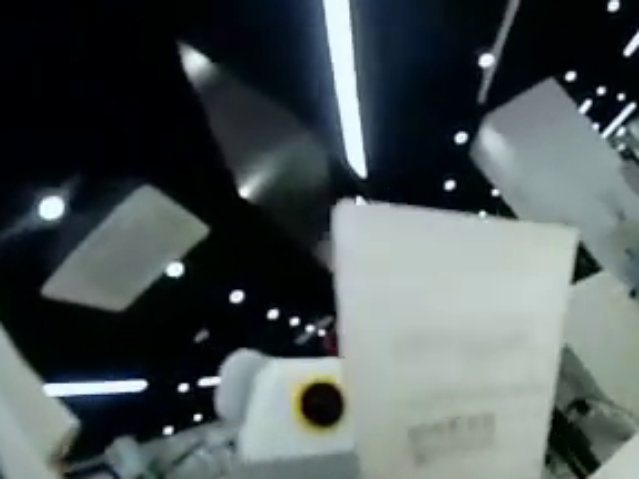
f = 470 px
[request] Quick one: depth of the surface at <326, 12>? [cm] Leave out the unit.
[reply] 218.0
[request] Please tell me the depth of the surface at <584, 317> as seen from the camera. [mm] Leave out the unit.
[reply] 1746
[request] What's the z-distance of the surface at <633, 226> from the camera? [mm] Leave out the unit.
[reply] 3522
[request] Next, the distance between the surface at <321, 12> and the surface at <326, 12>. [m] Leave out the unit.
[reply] 0.083
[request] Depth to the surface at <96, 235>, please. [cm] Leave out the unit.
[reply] 250.8
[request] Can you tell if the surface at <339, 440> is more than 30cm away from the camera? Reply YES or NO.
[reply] NO
